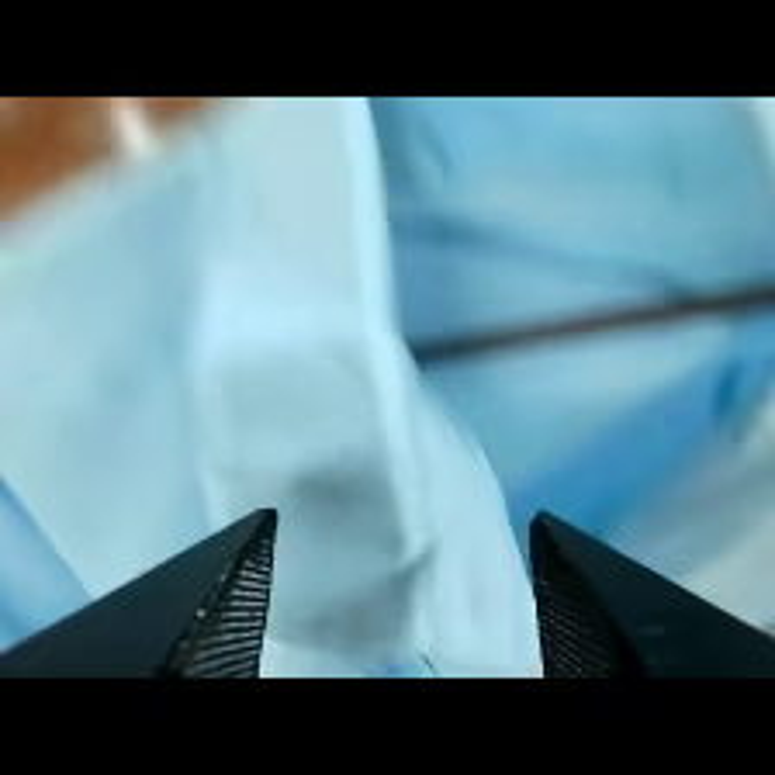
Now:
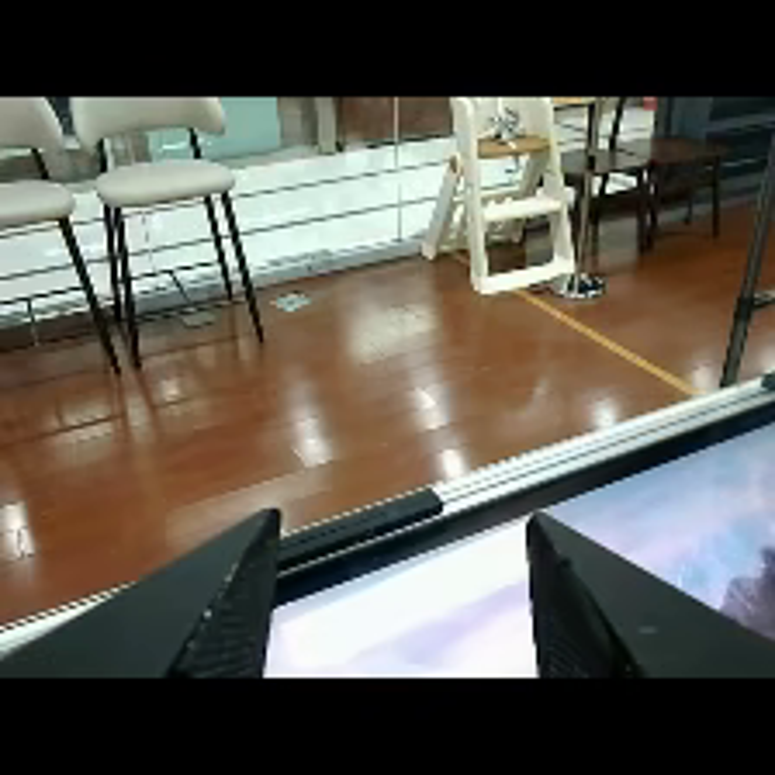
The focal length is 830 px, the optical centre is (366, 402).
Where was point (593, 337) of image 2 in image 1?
out of view
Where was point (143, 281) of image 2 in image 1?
out of view
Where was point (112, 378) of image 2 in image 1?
out of view
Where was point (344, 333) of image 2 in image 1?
out of view
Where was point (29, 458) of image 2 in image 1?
out of view
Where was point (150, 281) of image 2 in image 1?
out of view
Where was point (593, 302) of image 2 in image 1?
out of view
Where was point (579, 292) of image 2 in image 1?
out of view
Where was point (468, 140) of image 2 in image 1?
out of view
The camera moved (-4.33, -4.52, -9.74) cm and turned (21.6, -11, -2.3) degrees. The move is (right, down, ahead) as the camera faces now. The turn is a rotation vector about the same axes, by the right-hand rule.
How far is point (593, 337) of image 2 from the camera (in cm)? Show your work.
In image 1: out of view, so can't triangulate
Estimated depth: about 277.1 cm
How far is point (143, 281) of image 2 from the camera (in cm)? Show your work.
In image 1: out of view, so can't triangulate
Estimated depth: about 301.9 cm
